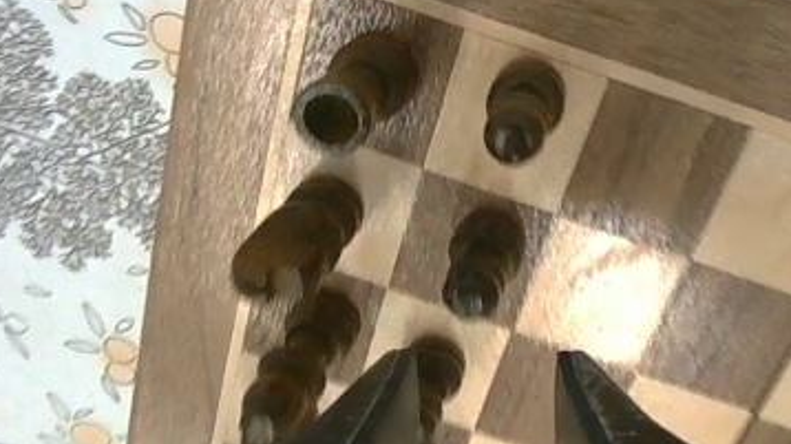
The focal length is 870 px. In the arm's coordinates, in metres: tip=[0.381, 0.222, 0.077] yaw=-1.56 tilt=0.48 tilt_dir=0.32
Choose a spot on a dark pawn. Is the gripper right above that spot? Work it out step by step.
Dark pawn: pixel (436, 370)
Where the gripper would land: (497, 322)
Gap right in the image ~ -0.016 m
Gap up in the image ~ -0.023 m
Image right, in the arm's axes = (cos(yaw), sin(yaw)) = (cos(-1.56), sin(-1.56)) = (0.011, -1.000)
Image up, in the arm's axes = (-sin(yaw), cos(yaw)) = (1.000, 0.011)
Move = gap right * image right + gap up * image up = -0.016 * (0.011, -1.000) + (-0.023) * (1.000, 0.011) = (-0.023, 0.016) m
New position = tip + move = (0.381, 0.222) + (-0.023, 0.016) = (0.358, 0.238) m
Distance to move = sqrt((-0.023)**2 + 0.016**2) = 0.028 m
Lined up (within 0.02 m)? 0.028 >= 0.02, so no
